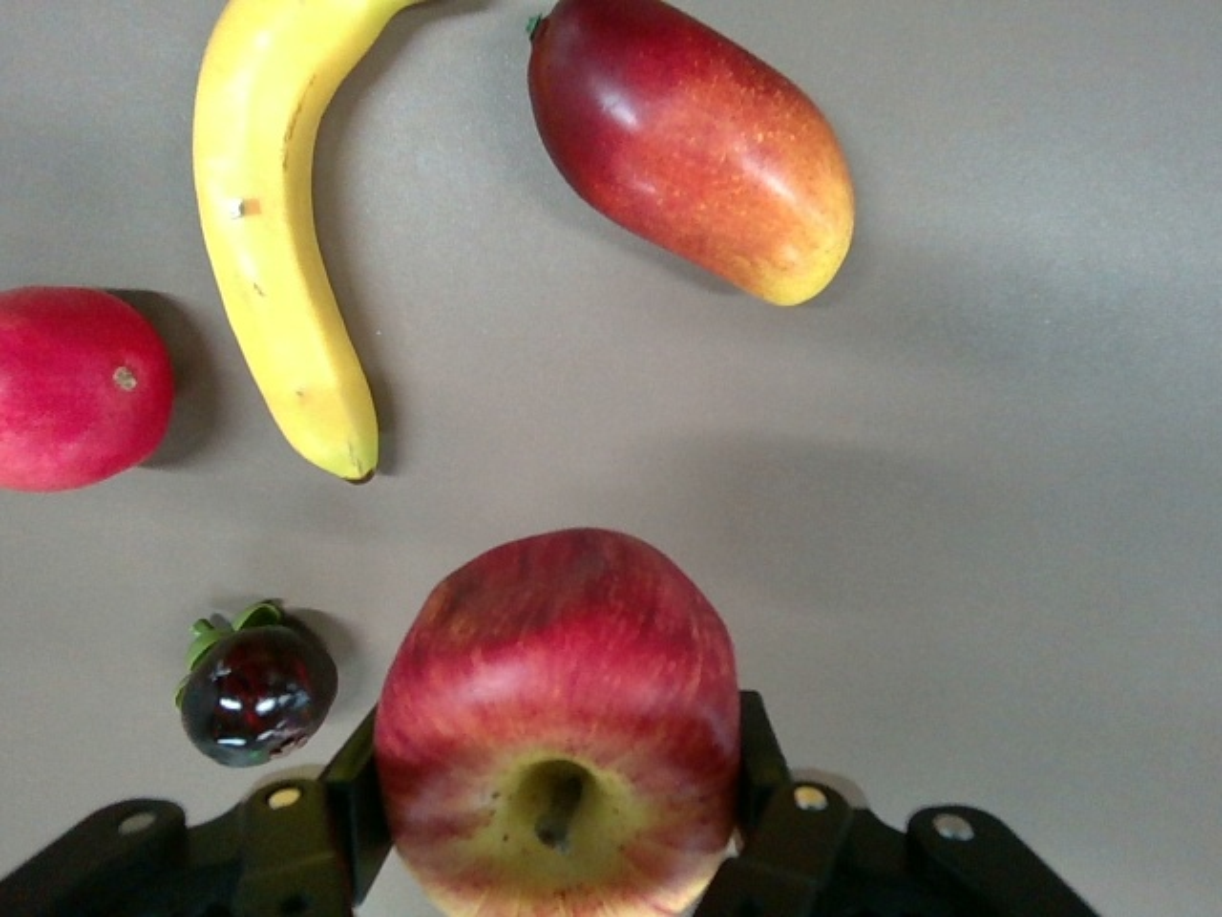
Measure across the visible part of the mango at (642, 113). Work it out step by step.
Actual size: about 11.5 cm
Opposite edges: (531, 46), (850, 238)
Size in the image = sqrt((850 - 531)^2 + (238 - 46)^2) = 372 px
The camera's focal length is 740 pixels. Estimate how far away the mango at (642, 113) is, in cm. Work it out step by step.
Distance = focal length * actual size / size in the image = 740 * 11.5 / 372 = 22.9 cm
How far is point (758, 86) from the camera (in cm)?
21.5
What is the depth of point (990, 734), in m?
0.339
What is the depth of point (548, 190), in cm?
27.4
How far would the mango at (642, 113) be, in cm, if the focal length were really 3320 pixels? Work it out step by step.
Distance = focal length * actual size / size in the image = 3320 * 11.5 / 372 = 102.6 cm
